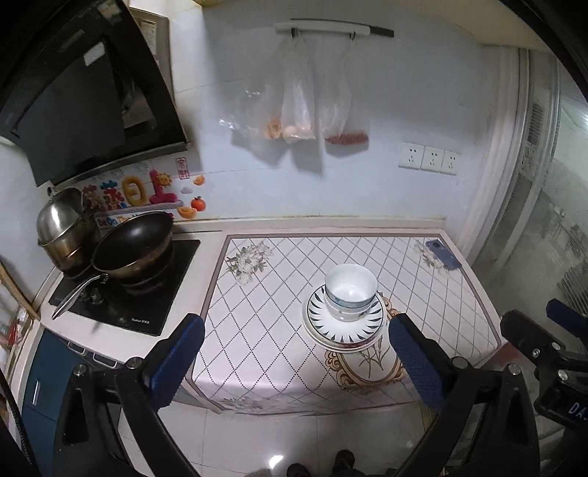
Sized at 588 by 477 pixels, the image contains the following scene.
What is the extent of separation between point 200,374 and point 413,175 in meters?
0.863

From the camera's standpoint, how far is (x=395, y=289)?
1.950 ft

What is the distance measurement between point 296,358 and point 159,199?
733 millimetres

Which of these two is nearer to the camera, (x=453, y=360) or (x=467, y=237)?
(x=453, y=360)

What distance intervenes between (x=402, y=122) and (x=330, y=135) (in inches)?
9.47

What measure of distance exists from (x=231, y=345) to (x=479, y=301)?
0.741m

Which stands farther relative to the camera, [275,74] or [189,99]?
[189,99]

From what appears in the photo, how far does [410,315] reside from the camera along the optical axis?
0.526m

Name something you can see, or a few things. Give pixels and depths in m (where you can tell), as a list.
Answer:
- black wok (132, 250): 0.648 m
- blue phone (443, 254): 0.687 m
- hob (154, 294): 0.576 m
- steel pot (63, 224)
- patterned counter mat (265, 330): 0.511 m

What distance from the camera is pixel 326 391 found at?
401 mm

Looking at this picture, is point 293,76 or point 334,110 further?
point 334,110

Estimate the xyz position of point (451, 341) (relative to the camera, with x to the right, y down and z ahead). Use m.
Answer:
(0.406, 0.242, 0.450)

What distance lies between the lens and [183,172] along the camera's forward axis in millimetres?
670

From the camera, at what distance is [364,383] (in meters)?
0.402

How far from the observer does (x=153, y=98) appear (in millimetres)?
384

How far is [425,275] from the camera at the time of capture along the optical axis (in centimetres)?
62.9

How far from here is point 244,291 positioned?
1.974ft

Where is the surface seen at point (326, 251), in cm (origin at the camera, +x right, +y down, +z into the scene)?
(9.4, 0.7, 72.1)
